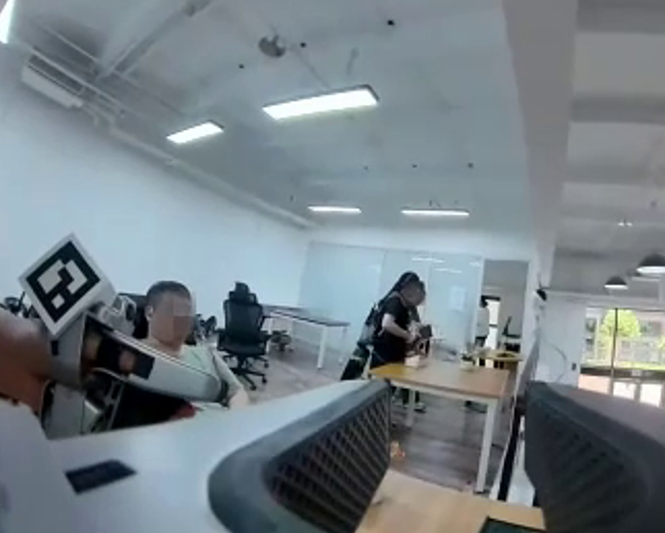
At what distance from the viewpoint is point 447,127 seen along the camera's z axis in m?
3.680

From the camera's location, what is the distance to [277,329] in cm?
671.0

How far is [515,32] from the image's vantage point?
0.648 m

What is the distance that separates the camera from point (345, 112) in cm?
407.2

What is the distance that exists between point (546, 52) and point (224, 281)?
253.25 inches

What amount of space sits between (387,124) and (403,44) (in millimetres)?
1538

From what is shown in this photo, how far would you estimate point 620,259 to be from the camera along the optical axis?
4.575m

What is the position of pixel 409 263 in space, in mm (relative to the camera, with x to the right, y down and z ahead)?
(1436, -48, 5813)

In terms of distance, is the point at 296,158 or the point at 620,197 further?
the point at 296,158

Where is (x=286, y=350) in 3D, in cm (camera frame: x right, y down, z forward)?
(-93.3, 160.5, 631.5)

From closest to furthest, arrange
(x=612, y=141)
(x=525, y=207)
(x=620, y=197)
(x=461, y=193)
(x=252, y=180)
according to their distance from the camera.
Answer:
(x=612, y=141) → (x=620, y=197) → (x=525, y=207) → (x=461, y=193) → (x=252, y=180)

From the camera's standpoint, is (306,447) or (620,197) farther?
(620,197)

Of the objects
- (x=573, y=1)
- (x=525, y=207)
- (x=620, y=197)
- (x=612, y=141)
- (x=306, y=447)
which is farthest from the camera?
(x=525, y=207)

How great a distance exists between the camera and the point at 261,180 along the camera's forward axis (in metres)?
6.491

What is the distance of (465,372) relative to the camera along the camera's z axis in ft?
8.042

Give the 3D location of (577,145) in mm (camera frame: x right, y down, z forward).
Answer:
(3006, -1566, 2911)

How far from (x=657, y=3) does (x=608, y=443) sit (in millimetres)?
2962

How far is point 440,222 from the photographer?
573.4 centimetres

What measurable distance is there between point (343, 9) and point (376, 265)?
450.4 cm

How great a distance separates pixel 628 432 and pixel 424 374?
8.322 ft

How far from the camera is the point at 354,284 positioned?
6.311m

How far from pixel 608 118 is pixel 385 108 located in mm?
2763

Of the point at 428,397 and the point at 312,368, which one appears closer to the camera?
the point at 428,397
